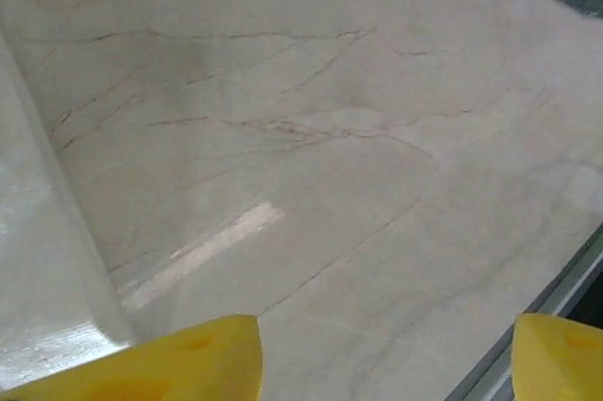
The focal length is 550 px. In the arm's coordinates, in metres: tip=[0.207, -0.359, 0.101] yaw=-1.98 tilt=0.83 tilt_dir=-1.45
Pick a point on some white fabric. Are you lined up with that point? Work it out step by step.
White fabric: pixel (2, 221)
Spot straight below the gripper: (186, 250)
Gap right in the picture ~ -0.042 m
Gap up in the picture ~ 0.016 m
Picture right, in the arm's axes = (cos(yaw), sin(yaw)) = (cos(-1.98), sin(-1.98)) = (-0.398, -0.917)
Picture up, in the arm's axes = (-sin(yaw), cos(yaw)) = (0.917, -0.398)
Move = gap right * picture right + gap up * picture up = -0.042 * (-0.398, -0.917) + 0.016 * (0.917, -0.398) = (0.031, 0.032) m
New position = tip + move = (0.207, -0.359) + (0.031, 0.032) = (0.238, -0.327) m
Distance to move = sqrt(0.031**2 + 0.032**2) = 0.045 m
Lined up (within 0.02 m)? 0.045 >= 0.02, so no
